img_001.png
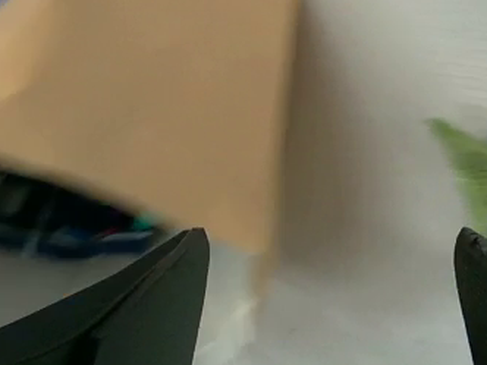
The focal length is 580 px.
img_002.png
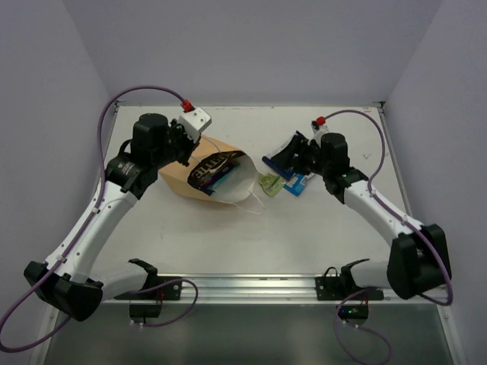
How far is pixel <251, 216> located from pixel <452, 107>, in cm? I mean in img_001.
roughly 11.5 centimetres
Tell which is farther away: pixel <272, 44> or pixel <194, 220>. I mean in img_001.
pixel <272, 44>
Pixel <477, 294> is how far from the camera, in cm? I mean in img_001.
roughly 12.0 centimetres
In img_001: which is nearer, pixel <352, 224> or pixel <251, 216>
pixel <251, 216>
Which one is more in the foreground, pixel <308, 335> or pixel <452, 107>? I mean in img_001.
pixel <452, 107>
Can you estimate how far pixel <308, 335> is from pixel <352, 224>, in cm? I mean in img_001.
roughly 7.8 centimetres
